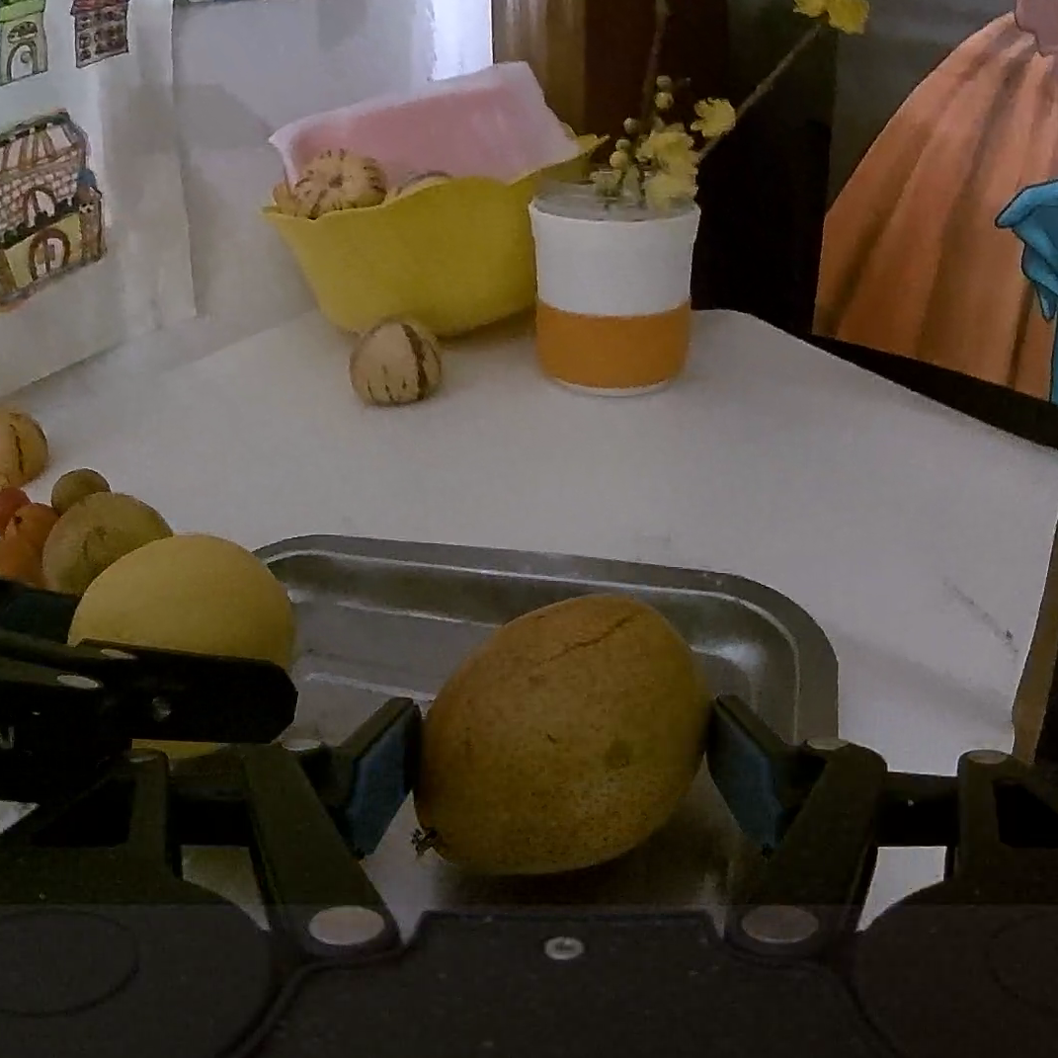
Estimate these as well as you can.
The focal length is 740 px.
**Identify the smaller object in real life: the oval yellow-green fruit at (564, 743) or the white-and-orange cup.**
the oval yellow-green fruit

**The white-and-orange cup won't move. To reach it, does the metal tray at (388, 613) go up or down in the image?**
up

**With the white-and-orange cup as the fixed target, is the oval yellow-green fruit at (564, 743) moved down or up in the image?**
up

